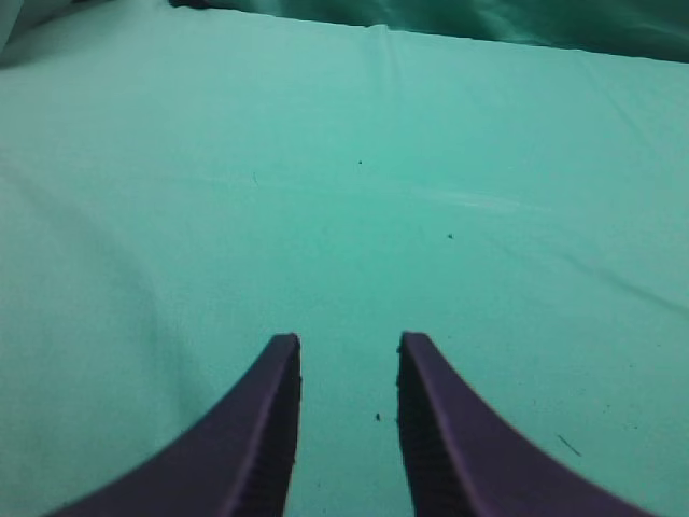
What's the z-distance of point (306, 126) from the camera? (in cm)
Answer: Maybe 44.9cm.
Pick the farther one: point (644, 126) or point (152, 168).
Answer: The more distant is point (644, 126).
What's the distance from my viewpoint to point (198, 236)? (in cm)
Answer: Somewhere near 34.0cm.
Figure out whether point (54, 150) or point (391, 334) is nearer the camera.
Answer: The nearer one is point (391, 334).
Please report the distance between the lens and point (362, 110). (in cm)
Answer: That's 47.7cm.
